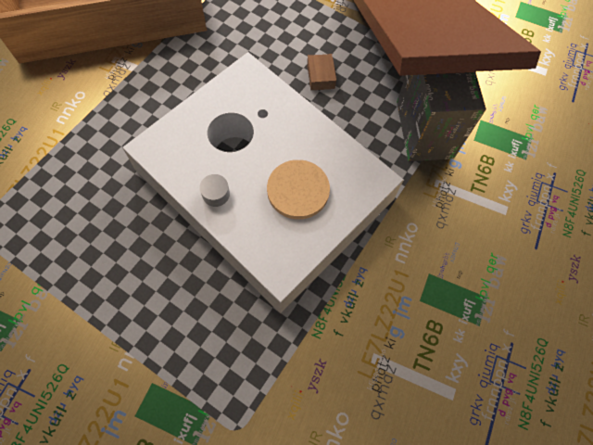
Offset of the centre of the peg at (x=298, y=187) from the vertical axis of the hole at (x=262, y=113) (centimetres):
8
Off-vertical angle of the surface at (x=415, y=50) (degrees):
62
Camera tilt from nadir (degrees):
22
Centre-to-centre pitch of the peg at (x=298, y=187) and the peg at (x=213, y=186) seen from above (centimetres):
7
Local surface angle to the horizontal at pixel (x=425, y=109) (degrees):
90
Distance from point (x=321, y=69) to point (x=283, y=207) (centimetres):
18
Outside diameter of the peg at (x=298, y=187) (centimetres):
5
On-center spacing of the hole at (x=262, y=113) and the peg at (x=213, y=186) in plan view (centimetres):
9
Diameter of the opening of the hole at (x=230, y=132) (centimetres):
4
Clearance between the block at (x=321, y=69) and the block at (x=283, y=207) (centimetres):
3
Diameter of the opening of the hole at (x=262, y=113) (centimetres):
1
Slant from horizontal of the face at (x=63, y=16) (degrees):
90
